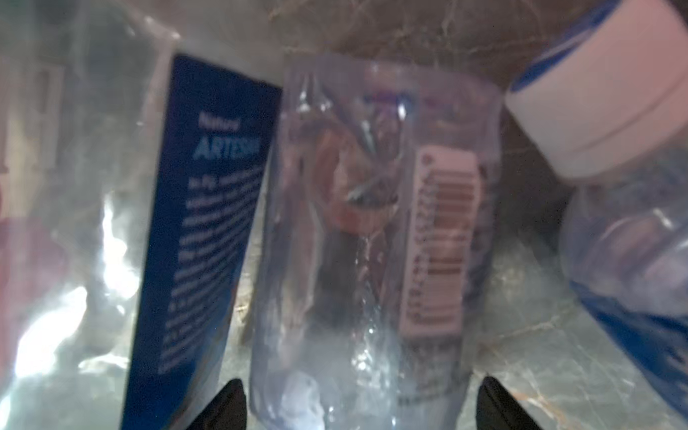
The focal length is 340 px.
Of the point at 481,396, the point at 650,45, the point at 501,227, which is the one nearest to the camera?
the point at 650,45

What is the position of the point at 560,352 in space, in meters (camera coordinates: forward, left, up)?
(0.115, -0.075, -0.045)

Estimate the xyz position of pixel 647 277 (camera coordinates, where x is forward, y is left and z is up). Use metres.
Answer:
(0.061, -0.057, -0.011)

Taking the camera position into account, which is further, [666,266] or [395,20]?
[395,20]

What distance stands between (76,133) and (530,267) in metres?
0.157

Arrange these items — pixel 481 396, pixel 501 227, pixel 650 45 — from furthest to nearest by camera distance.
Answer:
pixel 501 227, pixel 481 396, pixel 650 45

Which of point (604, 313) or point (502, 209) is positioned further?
point (502, 209)

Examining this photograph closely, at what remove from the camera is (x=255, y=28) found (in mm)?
103

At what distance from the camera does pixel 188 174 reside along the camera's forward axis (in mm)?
62

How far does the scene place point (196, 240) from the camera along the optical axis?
0.067 metres

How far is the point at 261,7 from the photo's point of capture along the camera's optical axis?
0.102m

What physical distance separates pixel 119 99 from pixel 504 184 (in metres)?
0.127

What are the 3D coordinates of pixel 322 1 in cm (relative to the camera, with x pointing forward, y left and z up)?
(9.9, 0.6, 5.9)

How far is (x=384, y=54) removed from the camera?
0.100 metres

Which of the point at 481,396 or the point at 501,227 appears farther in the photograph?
the point at 501,227

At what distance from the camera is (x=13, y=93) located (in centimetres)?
11.6

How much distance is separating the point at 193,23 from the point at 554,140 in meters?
0.105

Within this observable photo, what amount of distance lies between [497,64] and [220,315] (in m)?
0.100

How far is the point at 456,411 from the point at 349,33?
9.8cm

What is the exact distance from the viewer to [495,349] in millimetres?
118

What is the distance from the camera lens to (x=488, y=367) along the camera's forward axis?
0.120m

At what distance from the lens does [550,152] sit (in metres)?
0.065

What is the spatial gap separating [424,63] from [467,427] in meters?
0.122
